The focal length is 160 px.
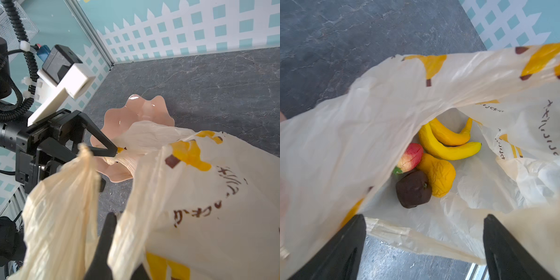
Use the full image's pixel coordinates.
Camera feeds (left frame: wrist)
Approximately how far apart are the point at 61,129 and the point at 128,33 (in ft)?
2.006

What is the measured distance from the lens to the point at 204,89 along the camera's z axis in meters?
0.456

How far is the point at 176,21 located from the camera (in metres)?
0.517

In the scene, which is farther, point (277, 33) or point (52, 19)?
point (52, 19)

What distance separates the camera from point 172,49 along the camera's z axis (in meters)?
0.610

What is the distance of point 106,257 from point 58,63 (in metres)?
0.157

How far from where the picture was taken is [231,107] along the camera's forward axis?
1.303ft

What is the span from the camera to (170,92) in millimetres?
509

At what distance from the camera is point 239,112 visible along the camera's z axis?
0.384m

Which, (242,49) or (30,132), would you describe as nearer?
(30,132)

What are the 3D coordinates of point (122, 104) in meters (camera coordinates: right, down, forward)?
(-0.068, -0.127, 0.590)

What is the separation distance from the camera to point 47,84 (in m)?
0.149

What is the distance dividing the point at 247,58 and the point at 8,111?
540mm

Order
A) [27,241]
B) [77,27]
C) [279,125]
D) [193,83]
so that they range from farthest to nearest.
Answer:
[77,27] > [193,83] > [279,125] > [27,241]

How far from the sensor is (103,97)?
67.6cm

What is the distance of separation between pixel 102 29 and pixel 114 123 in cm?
47.4

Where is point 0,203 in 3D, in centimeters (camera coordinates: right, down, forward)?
(-59.4, 25.5, 59.5)
